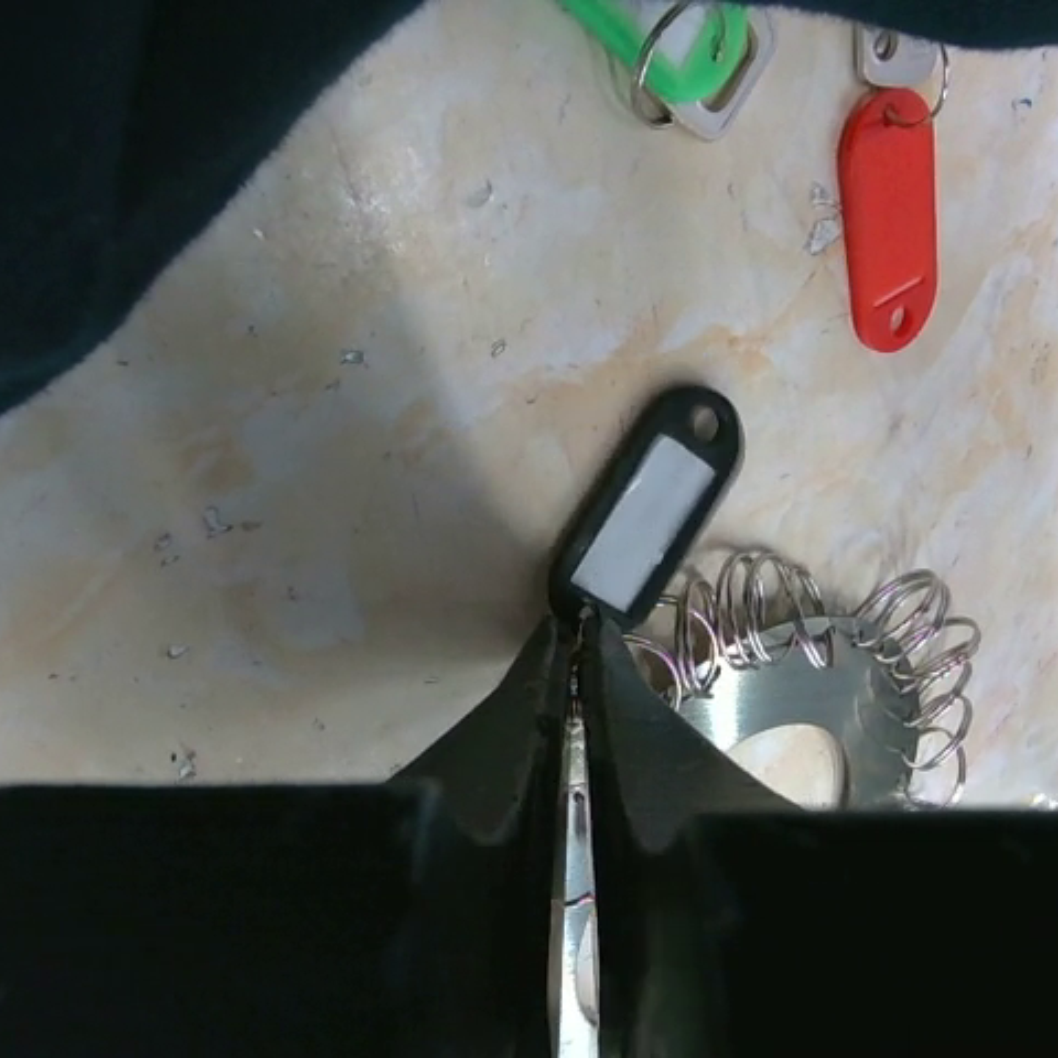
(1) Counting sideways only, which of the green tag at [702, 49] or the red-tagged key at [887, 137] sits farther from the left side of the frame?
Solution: The red-tagged key
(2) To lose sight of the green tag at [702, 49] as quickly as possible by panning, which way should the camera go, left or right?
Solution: Left
